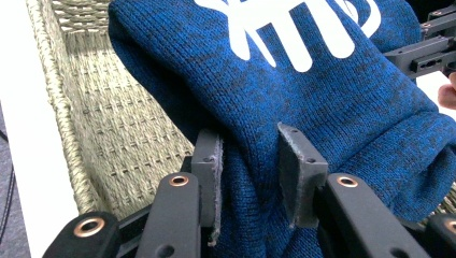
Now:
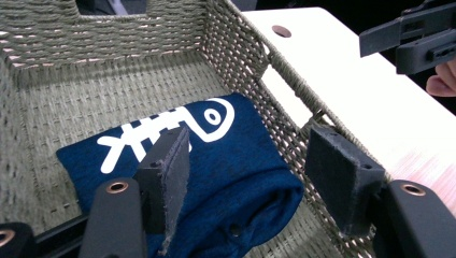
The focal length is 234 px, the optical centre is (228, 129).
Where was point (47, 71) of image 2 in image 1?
[93, 37]
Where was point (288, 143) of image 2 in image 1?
hidden
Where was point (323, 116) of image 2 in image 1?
hidden
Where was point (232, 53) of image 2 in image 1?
hidden
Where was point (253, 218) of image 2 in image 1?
hidden
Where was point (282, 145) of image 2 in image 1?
hidden
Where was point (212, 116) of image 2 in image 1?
hidden
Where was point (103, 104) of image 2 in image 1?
hidden
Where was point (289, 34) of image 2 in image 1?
hidden
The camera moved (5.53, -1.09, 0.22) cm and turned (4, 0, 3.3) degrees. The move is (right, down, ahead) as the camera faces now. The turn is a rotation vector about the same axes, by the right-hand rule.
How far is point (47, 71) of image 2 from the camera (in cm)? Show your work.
Match in image 1: (93, 37)
Lens distortion: small
Without the rotation = (93, 37) rotated by (-4, 0, -3.3) degrees = (92, 63)
Shift in x = 92 - 47 = 45 px
Pixels from centre = 92 - 228 = -136 px
Depth = (focal length · move right - pixels from centre · move ahead) / shift = (234 · 5.53 - (-136) · 0.22) / 45 = (1294.02 - (-29.92)) / 45 = 1323.94 / 45 = 29.4 cm
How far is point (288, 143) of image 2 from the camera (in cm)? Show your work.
Match in image 1: hidden, so can't triangulate
Estimated depth ≈ 27.7 cm
